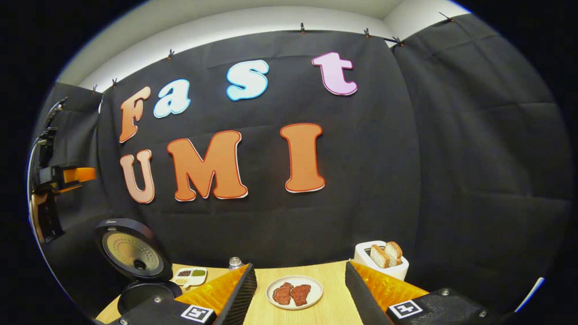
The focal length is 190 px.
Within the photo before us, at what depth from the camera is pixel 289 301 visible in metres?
0.432

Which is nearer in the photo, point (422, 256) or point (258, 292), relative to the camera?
point (258, 292)

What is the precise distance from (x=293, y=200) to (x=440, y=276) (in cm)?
78.9

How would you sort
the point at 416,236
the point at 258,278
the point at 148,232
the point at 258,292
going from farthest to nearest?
the point at 416,236
the point at 258,278
the point at 258,292
the point at 148,232

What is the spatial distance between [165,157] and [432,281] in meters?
1.391

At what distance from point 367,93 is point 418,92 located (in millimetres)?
278

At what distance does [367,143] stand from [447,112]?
40.6 centimetres

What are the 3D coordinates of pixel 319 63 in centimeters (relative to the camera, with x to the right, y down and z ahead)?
(13.0, -51.1, 72.7)

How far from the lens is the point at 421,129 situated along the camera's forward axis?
0.695 metres

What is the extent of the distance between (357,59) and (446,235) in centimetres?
98.6

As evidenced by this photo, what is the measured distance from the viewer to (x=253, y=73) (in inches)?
28.56

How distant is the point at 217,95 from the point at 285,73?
307 millimetres

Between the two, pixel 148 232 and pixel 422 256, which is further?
pixel 422 256

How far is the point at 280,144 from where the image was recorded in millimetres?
728

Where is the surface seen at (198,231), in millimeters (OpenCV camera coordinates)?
(-417, 340, 725)

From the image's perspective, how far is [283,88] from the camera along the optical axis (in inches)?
28.58

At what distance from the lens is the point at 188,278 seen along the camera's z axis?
0.563 m

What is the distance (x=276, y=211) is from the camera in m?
0.729

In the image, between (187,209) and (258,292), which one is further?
(187,209)

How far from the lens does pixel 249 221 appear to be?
0.728 meters

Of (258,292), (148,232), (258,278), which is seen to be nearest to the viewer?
(148,232)

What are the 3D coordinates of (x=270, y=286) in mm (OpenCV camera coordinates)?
(-71, 487, 515)

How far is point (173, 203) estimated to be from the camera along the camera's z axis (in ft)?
2.379
